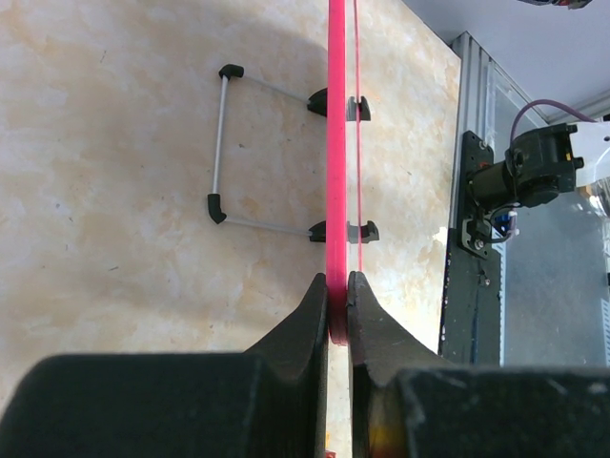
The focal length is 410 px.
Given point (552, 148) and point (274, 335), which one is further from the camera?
point (552, 148)

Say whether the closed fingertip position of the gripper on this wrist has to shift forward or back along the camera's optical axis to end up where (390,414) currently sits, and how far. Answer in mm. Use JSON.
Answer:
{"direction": "back", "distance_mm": 111}

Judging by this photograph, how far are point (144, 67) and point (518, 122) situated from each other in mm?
675

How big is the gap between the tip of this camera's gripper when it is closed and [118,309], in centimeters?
21.6

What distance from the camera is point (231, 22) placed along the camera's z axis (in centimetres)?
42.1

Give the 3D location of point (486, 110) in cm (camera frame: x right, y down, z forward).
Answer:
(31.3, -20.5, 68.4)

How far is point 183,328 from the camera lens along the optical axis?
32.6 centimetres

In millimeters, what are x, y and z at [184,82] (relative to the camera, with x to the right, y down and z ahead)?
(-107, -130, 376)

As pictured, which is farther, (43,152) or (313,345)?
(43,152)

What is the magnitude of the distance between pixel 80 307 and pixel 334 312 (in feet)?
0.817

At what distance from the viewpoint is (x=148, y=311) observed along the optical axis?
0.315 meters

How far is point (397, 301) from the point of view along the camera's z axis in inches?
18.20

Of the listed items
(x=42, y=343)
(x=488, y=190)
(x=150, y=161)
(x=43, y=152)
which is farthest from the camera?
(x=488, y=190)

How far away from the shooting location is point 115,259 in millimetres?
311

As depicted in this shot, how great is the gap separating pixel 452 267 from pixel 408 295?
9.5 cm

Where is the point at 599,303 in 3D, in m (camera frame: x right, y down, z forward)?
(0.592, 0.151, 0.773)

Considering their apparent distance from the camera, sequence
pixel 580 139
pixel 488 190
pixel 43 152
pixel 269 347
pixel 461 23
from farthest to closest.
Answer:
pixel 461 23 → pixel 488 190 → pixel 580 139 → pixel 43 152 → pixel 269 347

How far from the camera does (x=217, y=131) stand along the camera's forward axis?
15.05 inches

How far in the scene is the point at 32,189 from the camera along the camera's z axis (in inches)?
11.54

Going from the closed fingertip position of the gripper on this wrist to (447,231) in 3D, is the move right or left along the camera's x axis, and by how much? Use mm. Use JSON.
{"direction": "right", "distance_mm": 182}

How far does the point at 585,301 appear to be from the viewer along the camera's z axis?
73.6cm

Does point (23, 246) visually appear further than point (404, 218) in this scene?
No

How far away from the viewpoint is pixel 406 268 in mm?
484

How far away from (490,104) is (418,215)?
324mm

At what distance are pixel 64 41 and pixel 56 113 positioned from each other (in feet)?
0.198

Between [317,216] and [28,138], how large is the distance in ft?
0.806

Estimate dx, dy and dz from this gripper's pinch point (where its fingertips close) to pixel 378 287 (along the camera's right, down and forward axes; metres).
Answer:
(0.069, 0.046, 0.302)
